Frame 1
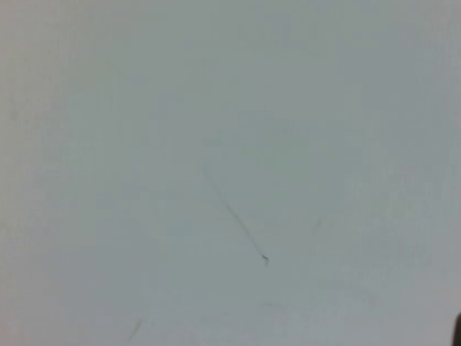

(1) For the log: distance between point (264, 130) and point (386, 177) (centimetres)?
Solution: 10
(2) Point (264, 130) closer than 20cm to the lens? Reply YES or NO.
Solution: NO
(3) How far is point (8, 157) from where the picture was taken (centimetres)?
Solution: 62
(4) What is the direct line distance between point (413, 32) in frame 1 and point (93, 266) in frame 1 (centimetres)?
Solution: 34
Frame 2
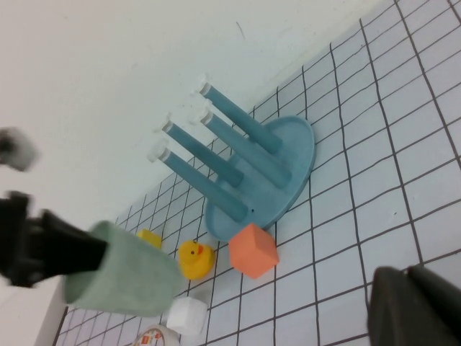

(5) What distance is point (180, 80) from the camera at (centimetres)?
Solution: 63
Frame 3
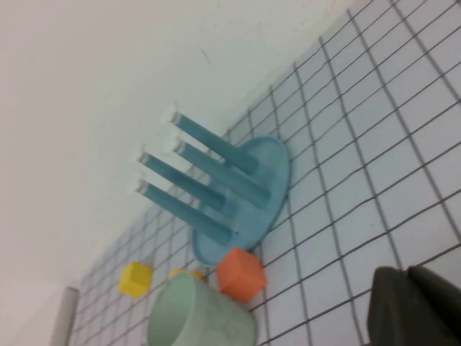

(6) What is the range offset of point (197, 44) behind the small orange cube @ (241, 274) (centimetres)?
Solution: 16
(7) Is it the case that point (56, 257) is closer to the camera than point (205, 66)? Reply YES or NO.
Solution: NO
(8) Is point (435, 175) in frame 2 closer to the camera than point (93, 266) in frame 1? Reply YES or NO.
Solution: YES
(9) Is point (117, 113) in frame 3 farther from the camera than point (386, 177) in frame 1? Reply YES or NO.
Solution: YES
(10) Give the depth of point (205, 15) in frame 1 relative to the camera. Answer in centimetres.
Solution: 54
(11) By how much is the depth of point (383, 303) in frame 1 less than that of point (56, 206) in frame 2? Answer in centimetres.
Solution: 29
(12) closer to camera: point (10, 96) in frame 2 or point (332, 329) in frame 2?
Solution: point (332, 329) in frame 2
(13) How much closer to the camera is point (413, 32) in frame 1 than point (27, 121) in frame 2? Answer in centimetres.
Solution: 20
